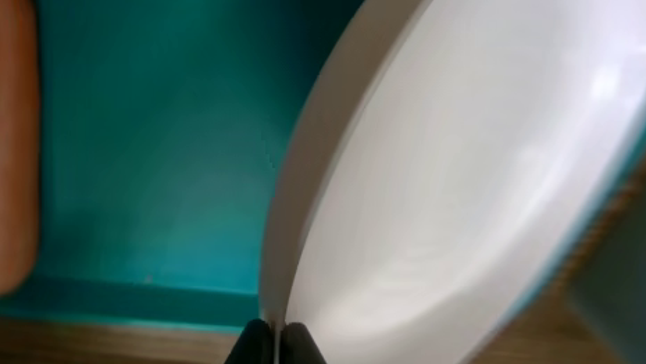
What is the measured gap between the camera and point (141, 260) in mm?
205

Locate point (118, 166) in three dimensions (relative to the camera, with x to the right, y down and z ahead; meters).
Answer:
(-0.084, -0.007, 0.177)

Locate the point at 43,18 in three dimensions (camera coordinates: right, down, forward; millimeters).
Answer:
(-94, -55, 142)

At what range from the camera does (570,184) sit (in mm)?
192

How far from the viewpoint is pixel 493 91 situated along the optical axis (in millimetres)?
151

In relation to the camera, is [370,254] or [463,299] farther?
[463,299]

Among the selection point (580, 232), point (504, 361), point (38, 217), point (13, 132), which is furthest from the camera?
point (504, 361)

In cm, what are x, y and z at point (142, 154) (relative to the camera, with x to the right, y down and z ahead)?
(-7.3, -1.1, 17.6)

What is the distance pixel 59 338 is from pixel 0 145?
0.131m

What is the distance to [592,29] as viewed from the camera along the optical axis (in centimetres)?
15.7

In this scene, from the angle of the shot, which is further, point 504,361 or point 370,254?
point 504,361

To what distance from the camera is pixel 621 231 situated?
9.99 inches

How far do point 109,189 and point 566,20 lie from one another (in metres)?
0.177

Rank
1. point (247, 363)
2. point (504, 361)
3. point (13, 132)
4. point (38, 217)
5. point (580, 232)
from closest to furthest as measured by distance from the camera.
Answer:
point (247, 363), point (13, 132), point (38, 217), point (580, 232), point (504, 361)

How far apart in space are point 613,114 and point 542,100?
0.120 feet

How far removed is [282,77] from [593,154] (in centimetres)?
12.7

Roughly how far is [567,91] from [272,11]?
110 mm

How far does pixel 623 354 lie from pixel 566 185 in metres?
0.123

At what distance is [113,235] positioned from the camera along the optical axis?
0.195m

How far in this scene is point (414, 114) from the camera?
0.447 feet

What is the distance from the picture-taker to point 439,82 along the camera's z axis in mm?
136

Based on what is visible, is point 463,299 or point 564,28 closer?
point 564,28

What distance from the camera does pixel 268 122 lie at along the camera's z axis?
179mm
